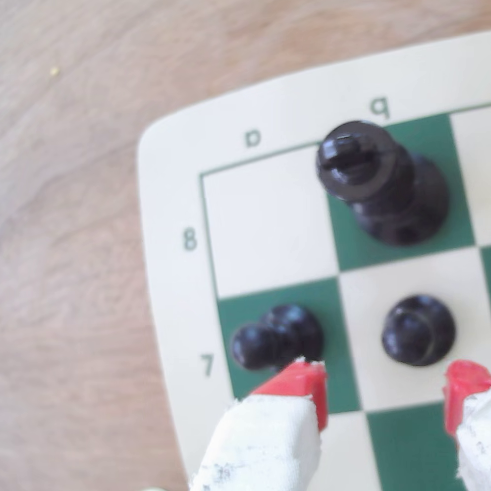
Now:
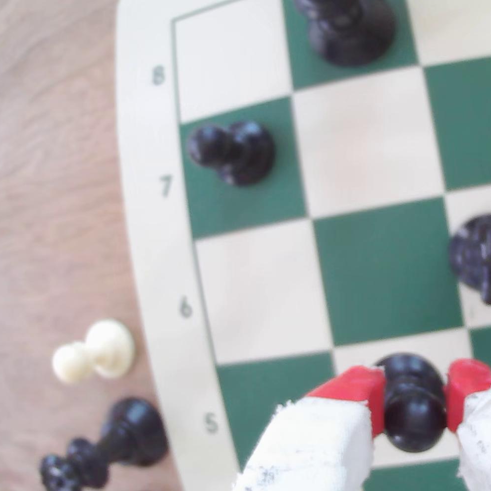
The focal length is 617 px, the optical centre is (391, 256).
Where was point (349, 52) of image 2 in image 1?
[399, 233]
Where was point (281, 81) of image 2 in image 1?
[326, 259]
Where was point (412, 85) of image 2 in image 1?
[469, 268]
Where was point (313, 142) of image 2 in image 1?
[364, 330]
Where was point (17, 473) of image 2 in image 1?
out of view
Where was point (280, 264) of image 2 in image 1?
[332, 453]
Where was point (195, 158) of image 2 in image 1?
[240, 361]
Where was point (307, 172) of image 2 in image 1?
[358, 362]
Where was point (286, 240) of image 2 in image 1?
[337, 429]
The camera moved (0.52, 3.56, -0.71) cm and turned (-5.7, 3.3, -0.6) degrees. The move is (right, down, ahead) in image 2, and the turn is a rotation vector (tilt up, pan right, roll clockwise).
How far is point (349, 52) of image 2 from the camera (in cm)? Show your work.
Match in image 1: (399, 233)
Lens distortion: too large to triangulate
Depth by eye: about 16.0 cm
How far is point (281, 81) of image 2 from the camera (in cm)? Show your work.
Match in image 1: (326, 259)
Lens distortion: too large to triangulate
Depth by eye: about 17.1 cm
